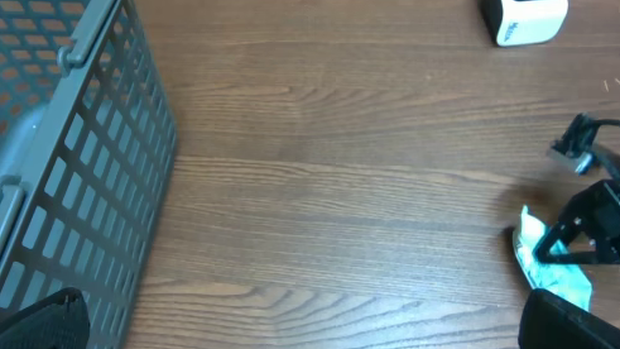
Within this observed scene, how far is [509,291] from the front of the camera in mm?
455

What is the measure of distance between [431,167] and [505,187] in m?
0.091

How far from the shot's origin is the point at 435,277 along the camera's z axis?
1.524 feet

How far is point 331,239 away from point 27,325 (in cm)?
42.3

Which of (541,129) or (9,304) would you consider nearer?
(9,304)

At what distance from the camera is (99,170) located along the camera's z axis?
329mm

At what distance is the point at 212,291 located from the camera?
18.27 inches

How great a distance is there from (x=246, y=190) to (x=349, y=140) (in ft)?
0.489

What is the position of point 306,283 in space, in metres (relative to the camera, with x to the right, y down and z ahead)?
(-0.005, 0.123, 0.466)

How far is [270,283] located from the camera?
0.467m

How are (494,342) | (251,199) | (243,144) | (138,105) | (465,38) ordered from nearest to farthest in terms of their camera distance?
1. (138,105)
2. (494,342)
3. (251,199)
4. (243,144)
5. (465,38)

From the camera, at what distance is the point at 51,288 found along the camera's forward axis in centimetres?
27.4

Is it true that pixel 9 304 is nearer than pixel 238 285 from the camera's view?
Yes

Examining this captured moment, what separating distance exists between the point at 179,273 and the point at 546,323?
1.470 feet

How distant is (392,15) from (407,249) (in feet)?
1.230

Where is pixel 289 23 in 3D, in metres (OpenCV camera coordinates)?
(-0.032, -0.239, 0.645)

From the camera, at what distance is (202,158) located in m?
0.541

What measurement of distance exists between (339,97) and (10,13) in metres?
0.400

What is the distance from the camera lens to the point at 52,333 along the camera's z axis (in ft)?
0.267

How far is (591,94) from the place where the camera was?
0.564 m

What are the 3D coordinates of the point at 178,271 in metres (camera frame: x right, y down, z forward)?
(-0.154, 0.113, 0.475)

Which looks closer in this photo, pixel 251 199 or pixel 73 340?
pixel 73 340

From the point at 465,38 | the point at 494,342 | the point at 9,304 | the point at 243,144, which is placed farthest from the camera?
the point at 465,38
